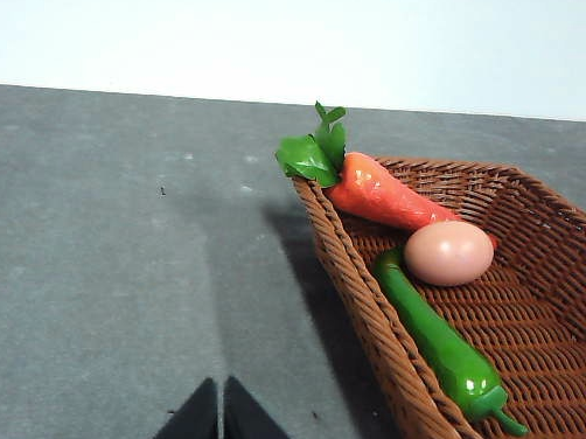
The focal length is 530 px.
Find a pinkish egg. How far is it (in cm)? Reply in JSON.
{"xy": [448, 252], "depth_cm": 34.6}
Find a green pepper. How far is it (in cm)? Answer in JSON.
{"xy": [440, 347], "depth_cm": 26.7}
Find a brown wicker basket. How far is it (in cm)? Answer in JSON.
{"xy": [388, 347], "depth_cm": 23.3}
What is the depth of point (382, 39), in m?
0.71
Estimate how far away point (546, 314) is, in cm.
35.5
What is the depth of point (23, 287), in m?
0.34
